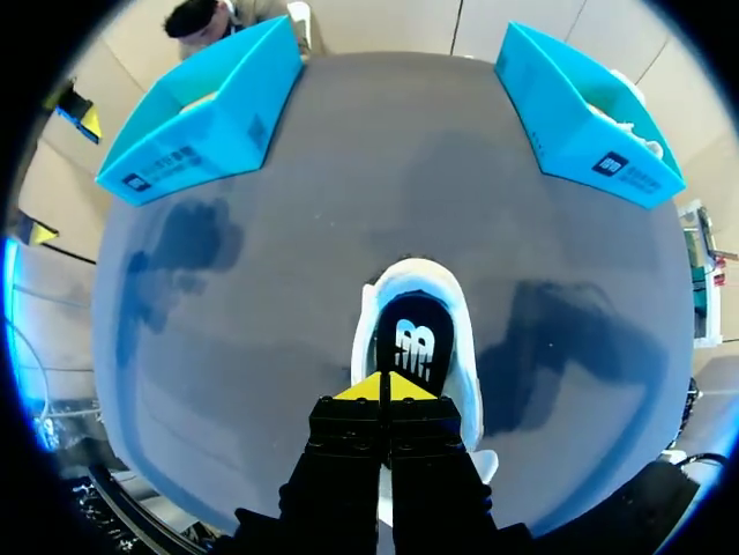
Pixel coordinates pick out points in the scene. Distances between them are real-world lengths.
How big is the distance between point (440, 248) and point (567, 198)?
0.758ft

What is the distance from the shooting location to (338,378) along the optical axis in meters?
0.24

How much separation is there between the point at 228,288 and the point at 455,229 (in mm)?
285

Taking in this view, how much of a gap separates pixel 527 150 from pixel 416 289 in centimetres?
31.8

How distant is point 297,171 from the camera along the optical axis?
0.28 m

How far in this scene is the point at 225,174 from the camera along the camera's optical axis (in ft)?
0.91

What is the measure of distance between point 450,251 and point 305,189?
192 mm

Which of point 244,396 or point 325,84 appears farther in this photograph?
point 325,84

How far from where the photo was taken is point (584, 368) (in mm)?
235

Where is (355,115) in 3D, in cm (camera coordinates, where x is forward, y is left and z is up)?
(29.8, 4.6, 25.3)

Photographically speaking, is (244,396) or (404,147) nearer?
(244,396)

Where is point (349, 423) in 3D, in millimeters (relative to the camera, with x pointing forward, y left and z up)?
(72, 12, -47)

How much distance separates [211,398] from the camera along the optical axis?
23.4cm

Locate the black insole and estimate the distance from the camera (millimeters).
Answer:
(413, 337), 174 millimeters

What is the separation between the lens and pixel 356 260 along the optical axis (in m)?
0.26

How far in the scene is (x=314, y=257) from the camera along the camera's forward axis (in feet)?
0.86

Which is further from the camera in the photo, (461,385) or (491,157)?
(491,157)

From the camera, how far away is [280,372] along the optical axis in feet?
0.79
